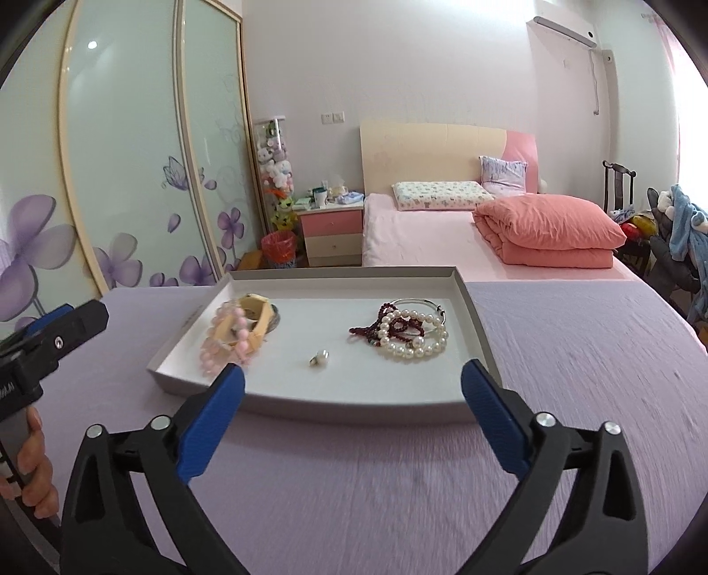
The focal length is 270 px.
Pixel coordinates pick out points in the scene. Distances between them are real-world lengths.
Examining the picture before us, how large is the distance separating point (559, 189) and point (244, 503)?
2.846 metres

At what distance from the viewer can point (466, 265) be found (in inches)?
40.44

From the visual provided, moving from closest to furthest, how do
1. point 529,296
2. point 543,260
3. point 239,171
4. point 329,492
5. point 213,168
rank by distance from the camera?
point 329,492, point 529,296, point 543,260, point 213,168, point 239,171

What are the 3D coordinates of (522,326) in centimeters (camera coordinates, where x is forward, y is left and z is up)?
(27.1, -19.7, -4.5)

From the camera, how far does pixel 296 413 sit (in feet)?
0.631

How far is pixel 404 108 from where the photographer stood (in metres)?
1.724

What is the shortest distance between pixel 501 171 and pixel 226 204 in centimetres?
198.5

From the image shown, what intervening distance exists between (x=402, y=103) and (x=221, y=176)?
4.615ft

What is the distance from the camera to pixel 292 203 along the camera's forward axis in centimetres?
198.3

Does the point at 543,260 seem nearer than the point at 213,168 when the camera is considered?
Yes

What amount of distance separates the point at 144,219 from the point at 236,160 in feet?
3.249

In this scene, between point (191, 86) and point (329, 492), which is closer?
point (329, 492)

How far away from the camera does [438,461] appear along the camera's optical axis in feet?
0.525

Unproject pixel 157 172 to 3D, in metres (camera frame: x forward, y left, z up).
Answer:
(0.972, 0.939, 0.552)

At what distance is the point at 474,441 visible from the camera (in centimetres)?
16.9

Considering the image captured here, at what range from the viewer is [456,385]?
21.7cm

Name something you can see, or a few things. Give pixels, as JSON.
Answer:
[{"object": "tray", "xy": [354, 400]}]

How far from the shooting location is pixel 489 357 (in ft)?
0.670
